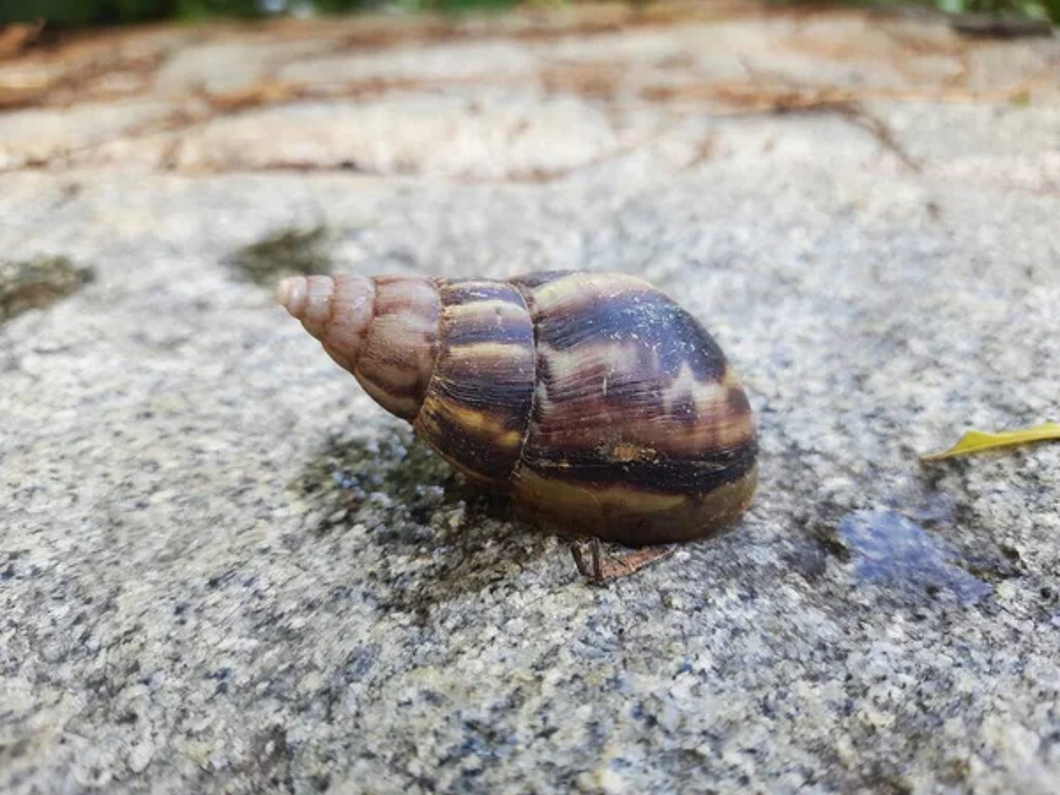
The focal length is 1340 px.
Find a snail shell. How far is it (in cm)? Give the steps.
Pixel: (553, 393)
Edges: (281, 287), (755, 474)
Size in the image = √((755 − 281)² + (474 − 287)²) = 510 px
True size ≈ 7.2 cm
Depth = focal length × true size / size in the image = 1340 × 7.2 / 510 = 18.9 cm
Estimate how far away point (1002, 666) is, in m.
0.18
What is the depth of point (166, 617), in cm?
18.8
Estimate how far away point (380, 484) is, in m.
0.21
